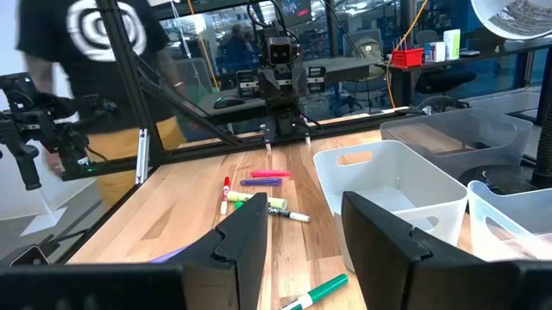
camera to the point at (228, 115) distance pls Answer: 108.0 cm.
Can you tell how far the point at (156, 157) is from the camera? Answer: 76.8 cm.
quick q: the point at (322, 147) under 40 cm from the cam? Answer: No.
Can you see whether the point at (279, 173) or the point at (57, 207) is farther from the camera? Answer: The point at (57, 207).
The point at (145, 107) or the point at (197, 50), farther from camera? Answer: The point at (197, 50).
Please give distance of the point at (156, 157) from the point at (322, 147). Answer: 45.2 cm.
